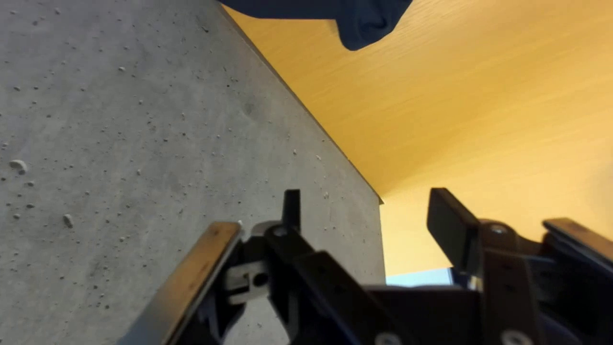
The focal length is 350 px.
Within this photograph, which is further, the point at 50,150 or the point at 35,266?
the point at 50,150

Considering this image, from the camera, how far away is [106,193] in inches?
10.24

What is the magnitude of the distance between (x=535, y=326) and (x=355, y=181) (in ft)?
2.072

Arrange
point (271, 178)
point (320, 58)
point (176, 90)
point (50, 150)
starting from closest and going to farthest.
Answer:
1. point (50, 150)
2. point (176, 90)
3. point (271, 178)
4. point (320, 58)

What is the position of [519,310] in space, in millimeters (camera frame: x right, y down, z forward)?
(46, 30, 76)

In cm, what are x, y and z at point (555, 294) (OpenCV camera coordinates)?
(7.8, 3.8, 11.0)

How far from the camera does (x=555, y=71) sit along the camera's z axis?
0.508m

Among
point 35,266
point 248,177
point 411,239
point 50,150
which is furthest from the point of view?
point 411,239

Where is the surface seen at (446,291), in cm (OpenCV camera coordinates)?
(3.7, 3.2, 9.3)

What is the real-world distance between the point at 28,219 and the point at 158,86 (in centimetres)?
16.7

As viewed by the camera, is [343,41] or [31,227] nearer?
[31,227]

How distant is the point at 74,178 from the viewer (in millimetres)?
244

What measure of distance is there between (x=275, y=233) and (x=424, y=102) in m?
0.512

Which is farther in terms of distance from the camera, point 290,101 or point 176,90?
point 290,101

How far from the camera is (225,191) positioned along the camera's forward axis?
1.215 ft

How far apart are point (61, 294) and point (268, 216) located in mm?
232

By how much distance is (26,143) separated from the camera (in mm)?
225

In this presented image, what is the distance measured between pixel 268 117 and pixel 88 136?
257 millimetres

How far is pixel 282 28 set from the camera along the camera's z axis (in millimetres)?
478

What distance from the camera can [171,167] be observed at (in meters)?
0.319

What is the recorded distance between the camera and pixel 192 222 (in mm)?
321

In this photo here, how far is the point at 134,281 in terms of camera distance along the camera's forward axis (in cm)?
25.9

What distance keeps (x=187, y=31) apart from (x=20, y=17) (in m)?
0.171
